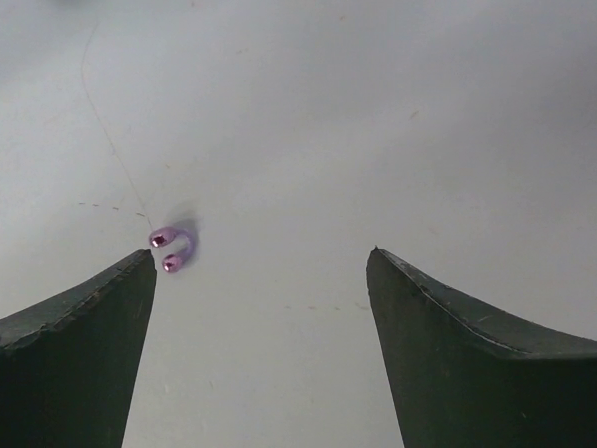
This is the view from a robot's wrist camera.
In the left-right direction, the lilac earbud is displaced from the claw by 65 mm left.
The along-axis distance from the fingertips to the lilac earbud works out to 83 mm.
